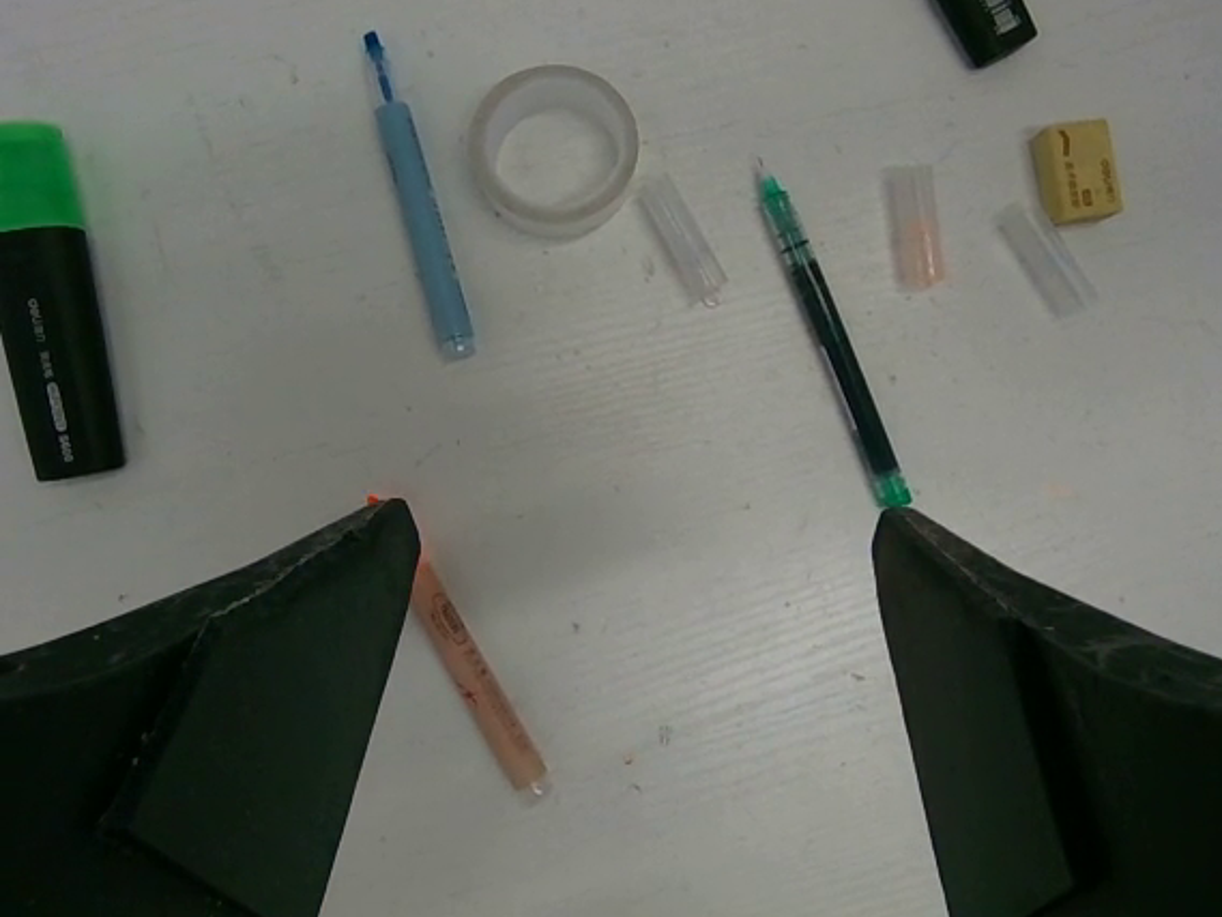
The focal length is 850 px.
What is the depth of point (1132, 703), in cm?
6.5
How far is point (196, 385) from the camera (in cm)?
26.0
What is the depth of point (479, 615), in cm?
26.6
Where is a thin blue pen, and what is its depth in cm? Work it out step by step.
Position in the image: (452, 318)
Edge pixels: (369, 33), (461, 357)
Size in pixels = √((461 − 369)² + (357 − 33)²) = 337 px
Real size ≈ 10.6 cm
Depth = focal length × real size ÷ size in pixels = 850 × 10.6 ÷ 337 = 26.7 cm
